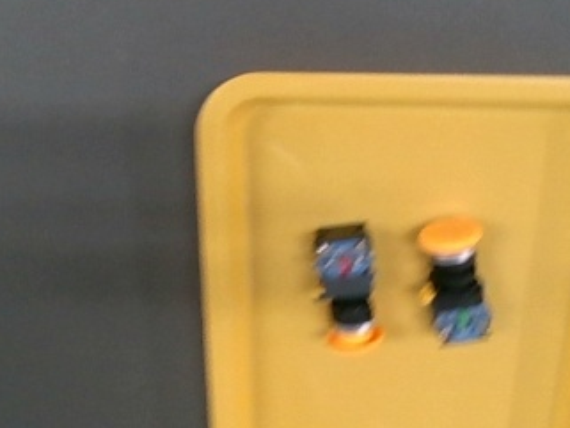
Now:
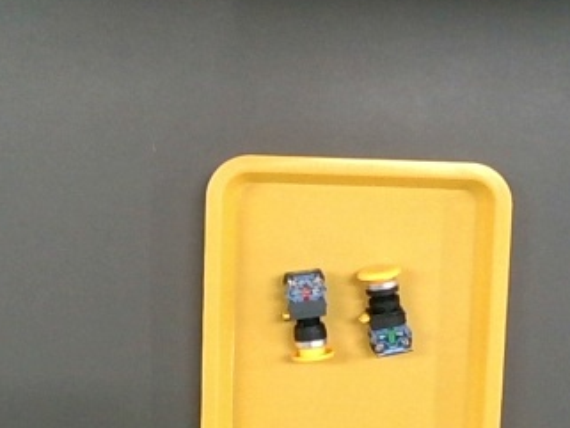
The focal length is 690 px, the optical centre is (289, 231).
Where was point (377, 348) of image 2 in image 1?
[442, 332]
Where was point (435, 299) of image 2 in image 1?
[526, 261]
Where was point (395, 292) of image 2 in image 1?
[470, 263]
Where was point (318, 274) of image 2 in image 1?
[362, 236]
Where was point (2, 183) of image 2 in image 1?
out of view
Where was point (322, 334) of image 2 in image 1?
[368, 315]
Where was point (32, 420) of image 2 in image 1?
[9, 398]
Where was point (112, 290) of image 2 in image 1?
[86, 249]
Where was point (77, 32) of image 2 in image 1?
out of view
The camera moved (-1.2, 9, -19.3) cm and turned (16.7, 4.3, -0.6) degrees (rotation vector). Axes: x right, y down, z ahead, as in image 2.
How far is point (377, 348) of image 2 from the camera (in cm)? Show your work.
In image 1: (442, 332)
Lens distortion: small
Without the rotation = (442, 332) rotated by (-16.7, -4.3, 0.6) degrees = (397, 552)
Shift in y = 552 - 348 = 204 px
Pixels from centre = 552 - 231 = 321 px
Depth = (focal length * move down - pixels from centre * move ahead) / shift = (690 * 9 - 321 * (-19.3)) / 204 = (6210 - (-6195.3)) / 204 = 12405.3 / 204 = 60.8 cm
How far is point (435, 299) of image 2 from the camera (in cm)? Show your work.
In image 1: (526, 261)
Lens distortion: small
Without the rotation = (526, 261) rotated by (-16.7, -4.3, 0.6) degrees = (479, 470)
Shift in y = 470 - 299 = 171 px
Pixels from centre = 470 - 231 = 239 px
Depth = (focal length * move down - pixels from centre * move ahead) / shift = (690 * 9 - 239 * (-19.3)) / 171 = (6210 - (-4612.7)) / 171 = 10822.7 / 171 = 63.3 cm
